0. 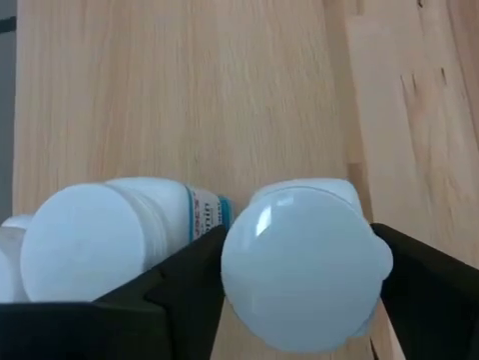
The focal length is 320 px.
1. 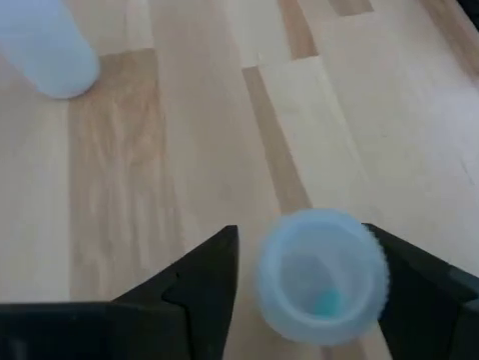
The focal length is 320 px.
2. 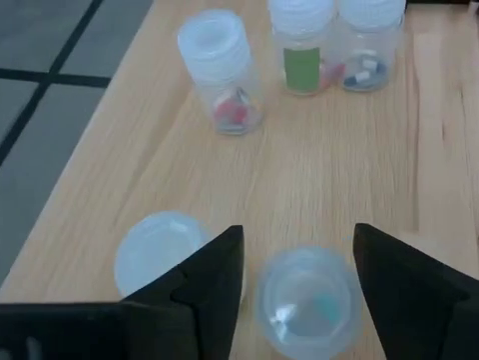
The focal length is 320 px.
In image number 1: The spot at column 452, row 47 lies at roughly 188 mm from the camera.
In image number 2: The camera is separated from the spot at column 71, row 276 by 186 mm.
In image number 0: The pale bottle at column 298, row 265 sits 77 mm from the camera.
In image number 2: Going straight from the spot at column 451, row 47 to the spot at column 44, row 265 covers 485 mm.
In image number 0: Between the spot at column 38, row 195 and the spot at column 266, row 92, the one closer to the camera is the spot at column 266, row 92.
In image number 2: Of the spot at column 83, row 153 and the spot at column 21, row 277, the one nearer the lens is the spot at column 21, row 277.
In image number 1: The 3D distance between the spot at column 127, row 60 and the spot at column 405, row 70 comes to 162 mm.
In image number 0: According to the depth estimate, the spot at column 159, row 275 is 71 mm from the camera.
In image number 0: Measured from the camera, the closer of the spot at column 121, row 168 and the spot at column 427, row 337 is the spot at column 427, row 337.
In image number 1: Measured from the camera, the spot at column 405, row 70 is 182 mm away.
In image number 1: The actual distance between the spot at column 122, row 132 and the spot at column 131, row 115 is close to 11 mm.
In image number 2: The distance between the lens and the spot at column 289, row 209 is 175 mm.
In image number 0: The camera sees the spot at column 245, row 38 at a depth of 189 mm.
